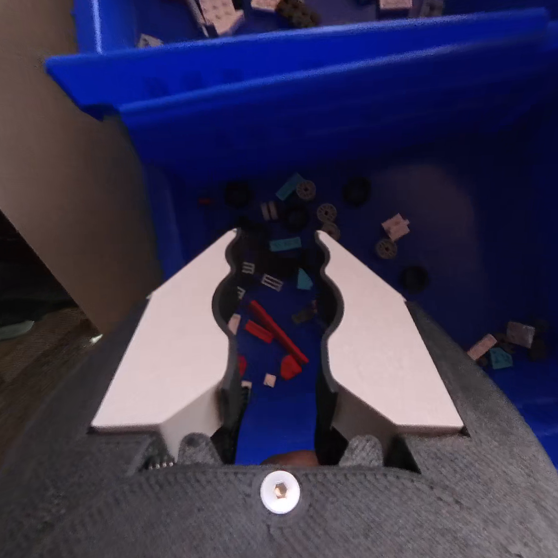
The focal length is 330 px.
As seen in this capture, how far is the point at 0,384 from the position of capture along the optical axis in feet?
3.549

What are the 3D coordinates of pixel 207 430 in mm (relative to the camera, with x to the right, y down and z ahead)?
(-16, 33, 74)

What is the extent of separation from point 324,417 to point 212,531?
39mm

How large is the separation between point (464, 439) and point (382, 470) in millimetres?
20

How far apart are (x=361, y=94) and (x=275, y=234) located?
0.117 metres

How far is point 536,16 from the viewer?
14.9 cm

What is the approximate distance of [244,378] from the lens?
0.869 ft

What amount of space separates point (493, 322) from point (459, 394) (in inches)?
8.93

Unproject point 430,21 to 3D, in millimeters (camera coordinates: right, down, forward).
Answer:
(71, -122, 150)

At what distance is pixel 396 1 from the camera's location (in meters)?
0.241

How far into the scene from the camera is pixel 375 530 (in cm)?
4.8

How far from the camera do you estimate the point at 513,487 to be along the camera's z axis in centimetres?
5.7

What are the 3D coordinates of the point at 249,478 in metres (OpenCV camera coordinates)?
(-0.005, 0.032, 0.053)

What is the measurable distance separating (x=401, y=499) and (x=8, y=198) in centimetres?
33.5

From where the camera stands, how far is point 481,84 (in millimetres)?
179

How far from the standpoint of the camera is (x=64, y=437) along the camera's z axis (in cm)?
6.2

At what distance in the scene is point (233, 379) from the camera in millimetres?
75

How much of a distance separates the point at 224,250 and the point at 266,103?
97mm
